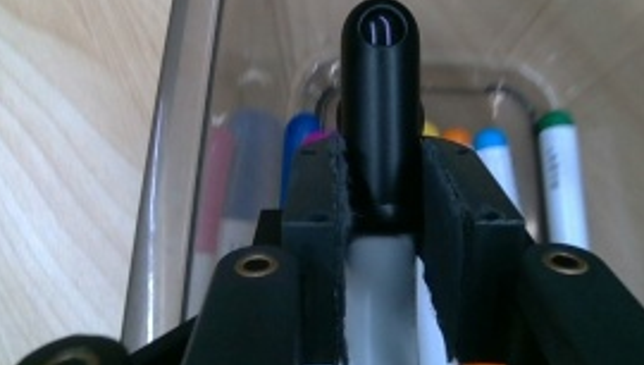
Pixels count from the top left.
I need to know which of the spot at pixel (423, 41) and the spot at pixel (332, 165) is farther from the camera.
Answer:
the spot at pixel (423, 41)
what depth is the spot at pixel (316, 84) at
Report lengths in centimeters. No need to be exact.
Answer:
24 centimeters
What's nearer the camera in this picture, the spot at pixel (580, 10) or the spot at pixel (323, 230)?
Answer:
the spot at pixel (323, 230)
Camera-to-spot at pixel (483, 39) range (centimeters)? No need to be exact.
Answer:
23 centimeters
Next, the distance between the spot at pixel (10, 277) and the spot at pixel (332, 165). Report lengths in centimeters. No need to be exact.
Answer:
18 centimeters
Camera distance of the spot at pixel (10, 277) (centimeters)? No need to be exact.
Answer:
22 centimeters
